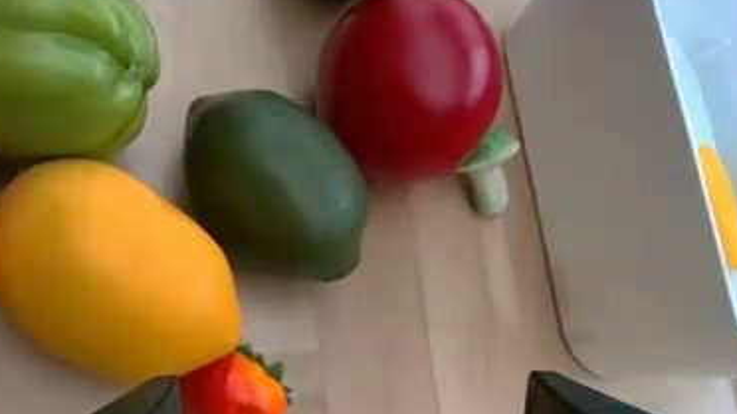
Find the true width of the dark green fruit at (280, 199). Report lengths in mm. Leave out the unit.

60

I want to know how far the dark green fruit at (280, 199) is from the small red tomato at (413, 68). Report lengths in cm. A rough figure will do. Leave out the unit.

7

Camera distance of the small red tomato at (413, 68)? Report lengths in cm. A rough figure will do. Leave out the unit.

22

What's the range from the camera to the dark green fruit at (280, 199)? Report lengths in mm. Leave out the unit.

202

